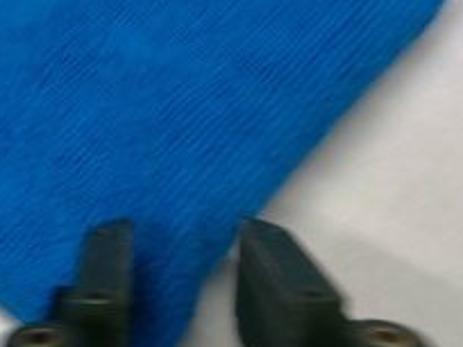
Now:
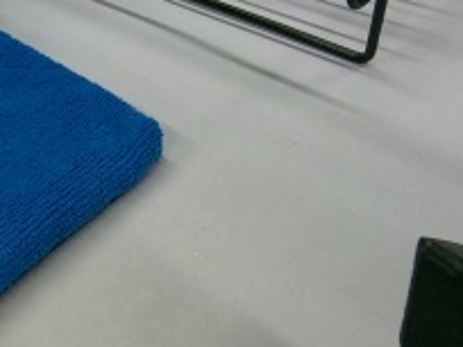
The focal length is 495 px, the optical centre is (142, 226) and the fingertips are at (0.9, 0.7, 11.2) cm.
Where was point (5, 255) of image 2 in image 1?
[294, 139]
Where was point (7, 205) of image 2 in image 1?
[277, 67]
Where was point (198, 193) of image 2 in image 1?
out of view
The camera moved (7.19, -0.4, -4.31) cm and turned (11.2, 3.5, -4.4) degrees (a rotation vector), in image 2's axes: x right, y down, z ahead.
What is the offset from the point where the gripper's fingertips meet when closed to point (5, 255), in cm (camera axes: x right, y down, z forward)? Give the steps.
Match in image 1: (294, 139)
Lens distortion: small
Without the rotation = (294, 139) rotated by (-11.2, -3.5, 4.4) degrees = (262, 248)
Shift in x = 262 − 5 = 257 px
Pixels from centre = 262 − 142 = 120 px
Depth = (focal length × move right − pixels from centre × move ahead) ÷ shift = (495 × 7.19 − 120 × (-4.31)) ÷ 257 = (3559.05 − (-517.2)) ÷ 257 = 4076.25 ÷ 257 = 15.9 cm
Right of the camera = (x − centre x) × depth ÷ focal length = (5 − 142) × 15.9 ÷ 495 = -4.4 cm
Down from the camera = (y − centre y) × depth ÷ focal length = (255 − 226) × 15.9 ÷ 495 = 0.9 cm
From the fingertips = (right, down, depth) − fingertips = (-4.4, 0.9, 15.9) − (0.9, 0.7, 11.2) = (-5.3, 0.2, 4.7) cm
Between the fingers? no
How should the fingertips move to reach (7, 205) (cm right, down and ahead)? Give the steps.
Match in image 1: (277, 67)
Lens distortion: small
Without the rotation = (277, 67) rotated by (-11.2, -3.5, 4.4) degrees = (248, 179)
Shift in x = 248 − 7 = 241 px
Pixels from centre = 248 − 142 = 106 px
Depth = (focal length × move right − pixels from centre × move ahead) ÷ shift = (495 × 7.19 − 106 × (-4.31)) ÷ 241 = (3559.05 − (-456.86)) ÷ 241 = 4015.91 ÷ 241 = 16.7 cm
Right of the camera = (x − centre x) × depth ÷ focal length = (7 − 142) × 16.7 ÷ 495 = -4.6 cm
Down from the camera = (y − centre y) × depth ÷ focal length = (205 − 226) × 16.7 ÷ 495 = -0.7 cm
From the fingertips = (right, down, depth) − fingertips = (-4.6, -0.7, 16.7) − (0.9, 0.7, 11.2) = (-5.5, -1.4, 5.5) cm
Between the fingers? no
